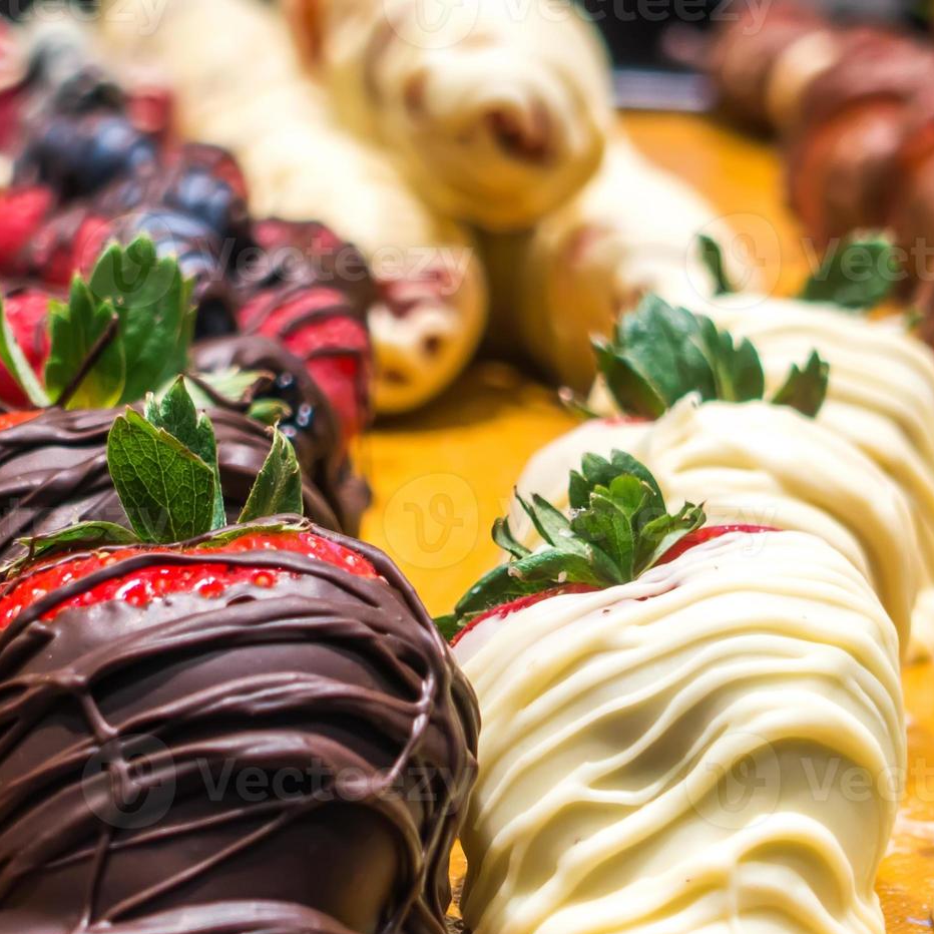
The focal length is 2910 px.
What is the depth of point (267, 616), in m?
0.220
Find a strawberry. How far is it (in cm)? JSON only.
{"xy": [155, 577], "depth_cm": 22.4}
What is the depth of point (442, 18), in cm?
37.8
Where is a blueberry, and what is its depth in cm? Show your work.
Pixel: (87, 153)
Edges: (20, 165), (153, 142)
Size in pixels = √((153 - 20)² + (165 - 142)²) = 135 px
Actual size ≈ 1.8 cm
Depth = focal length · actual size / size in pixels = 2910 · 1.8 / 135 = 38.8 cm
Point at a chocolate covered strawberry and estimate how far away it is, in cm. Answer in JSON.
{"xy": [45, 429], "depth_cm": 25.4}
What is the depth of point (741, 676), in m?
0.234
